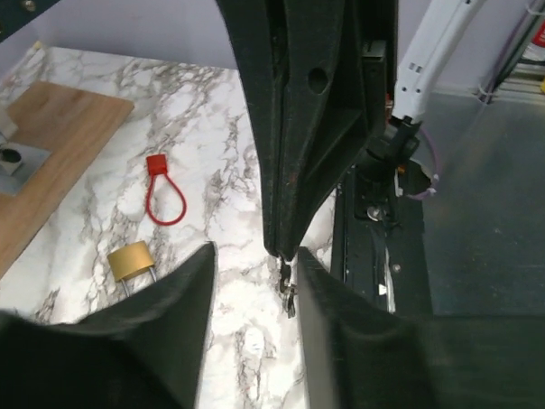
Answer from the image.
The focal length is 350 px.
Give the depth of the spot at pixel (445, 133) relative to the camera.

71 centimeters.

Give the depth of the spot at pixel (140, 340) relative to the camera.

6 centimeters.

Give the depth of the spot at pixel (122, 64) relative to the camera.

79 centimeters.

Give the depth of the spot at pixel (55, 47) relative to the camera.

82 centimeters.

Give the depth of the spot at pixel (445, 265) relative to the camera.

53 centimeters.

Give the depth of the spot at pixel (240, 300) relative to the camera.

49 centimeters.

